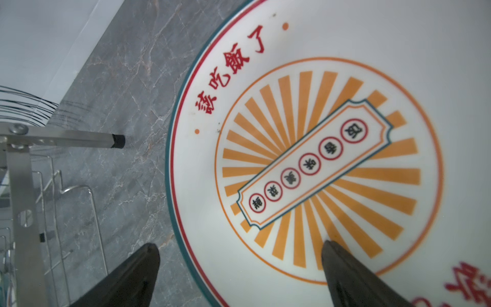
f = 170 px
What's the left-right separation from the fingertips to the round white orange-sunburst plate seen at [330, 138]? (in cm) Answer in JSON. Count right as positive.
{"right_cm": 5.3}

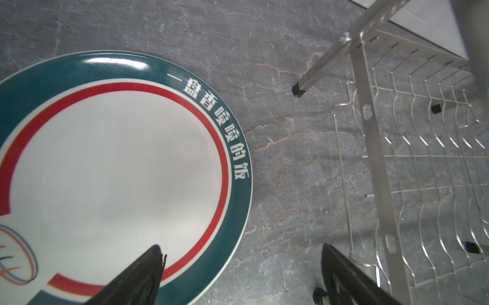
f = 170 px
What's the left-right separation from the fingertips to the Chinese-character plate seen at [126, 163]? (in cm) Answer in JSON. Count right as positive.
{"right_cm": -9.8}

